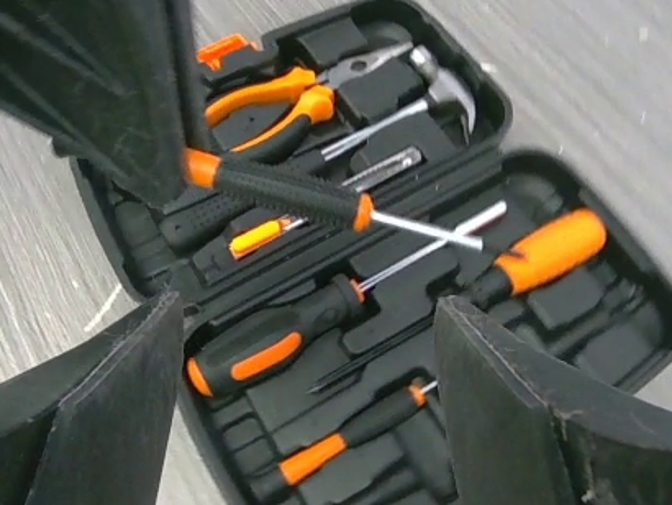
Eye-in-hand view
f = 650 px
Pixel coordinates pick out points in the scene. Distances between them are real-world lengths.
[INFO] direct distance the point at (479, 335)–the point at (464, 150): 28 cm
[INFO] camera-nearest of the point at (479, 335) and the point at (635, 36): the point at (479, 335)
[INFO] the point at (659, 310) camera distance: 35 cm
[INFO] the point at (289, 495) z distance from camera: 31 cm
